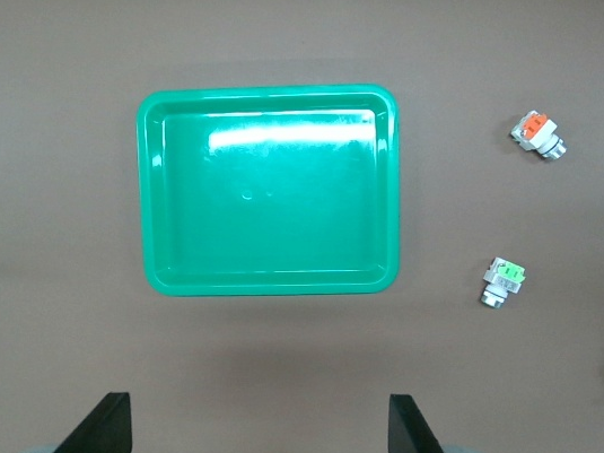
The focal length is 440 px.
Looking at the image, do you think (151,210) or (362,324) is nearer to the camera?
(151,210)

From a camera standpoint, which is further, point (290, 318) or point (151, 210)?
point (290, 318)

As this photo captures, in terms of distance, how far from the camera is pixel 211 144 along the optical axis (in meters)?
0.581

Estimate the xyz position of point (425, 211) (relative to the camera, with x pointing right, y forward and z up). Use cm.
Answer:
(16.3, 58.6, 1.9)

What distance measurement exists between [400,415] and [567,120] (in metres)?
0.577

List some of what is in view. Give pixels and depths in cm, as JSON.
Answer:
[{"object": "green tray", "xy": [269, 96], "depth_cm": 55.4}]

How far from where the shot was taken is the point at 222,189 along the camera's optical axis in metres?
0.584

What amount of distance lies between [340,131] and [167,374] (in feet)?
1.342

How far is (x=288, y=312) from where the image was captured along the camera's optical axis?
59.5 cm

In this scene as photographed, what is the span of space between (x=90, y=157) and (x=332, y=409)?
1.570 feet

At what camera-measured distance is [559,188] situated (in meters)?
0.583

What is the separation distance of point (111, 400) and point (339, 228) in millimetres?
465

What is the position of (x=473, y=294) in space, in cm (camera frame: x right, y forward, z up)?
(23.1, 59.2, -9.1)

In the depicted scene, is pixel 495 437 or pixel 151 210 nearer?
pixel 151 210

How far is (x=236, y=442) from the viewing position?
60.7cm

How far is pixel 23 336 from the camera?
0.600 metres

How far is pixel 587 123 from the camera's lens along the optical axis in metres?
0.578

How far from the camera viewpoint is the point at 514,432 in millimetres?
602
